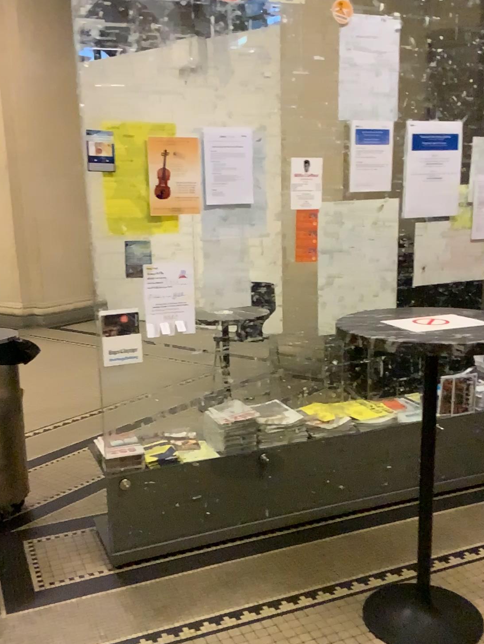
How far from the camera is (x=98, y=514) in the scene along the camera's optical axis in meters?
3.31

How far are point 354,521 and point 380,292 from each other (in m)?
1.10

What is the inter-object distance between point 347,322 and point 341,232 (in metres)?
0.85

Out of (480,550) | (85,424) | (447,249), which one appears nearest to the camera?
(480,550)

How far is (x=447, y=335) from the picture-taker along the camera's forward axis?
7.13ft

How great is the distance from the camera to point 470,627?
2.47m

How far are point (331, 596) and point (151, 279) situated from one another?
4.72 ft

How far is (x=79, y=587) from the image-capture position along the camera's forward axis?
9.13 feet

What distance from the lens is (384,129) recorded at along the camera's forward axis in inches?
124

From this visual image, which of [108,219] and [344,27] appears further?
[344,27]

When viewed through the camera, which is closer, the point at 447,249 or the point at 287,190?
the point at 287,190

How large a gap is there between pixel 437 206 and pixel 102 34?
168cm

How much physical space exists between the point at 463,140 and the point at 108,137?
1664mm

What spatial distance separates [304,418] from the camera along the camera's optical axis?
330 centimetres

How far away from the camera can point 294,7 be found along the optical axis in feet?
9.52

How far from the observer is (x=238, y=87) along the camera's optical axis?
9.36ft

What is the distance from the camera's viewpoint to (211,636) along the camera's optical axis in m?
2.47

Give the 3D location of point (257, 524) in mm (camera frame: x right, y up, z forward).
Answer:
(75, -941, 3231)

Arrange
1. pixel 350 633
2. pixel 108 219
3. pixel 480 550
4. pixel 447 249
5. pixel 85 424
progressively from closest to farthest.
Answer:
1. pixel 350 633
2. pixel 108 219
3. pixel 480 550
4. pixel 447 249
5. pixel 85 424

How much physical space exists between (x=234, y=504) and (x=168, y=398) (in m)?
0.61

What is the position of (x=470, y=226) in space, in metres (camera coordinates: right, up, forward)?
(1.11, 0.47, 3.43)

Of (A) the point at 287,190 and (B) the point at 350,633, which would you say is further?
(A) the point at 287,190

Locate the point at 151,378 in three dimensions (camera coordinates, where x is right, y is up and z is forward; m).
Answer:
(-0.37, -0.24, 2.92)
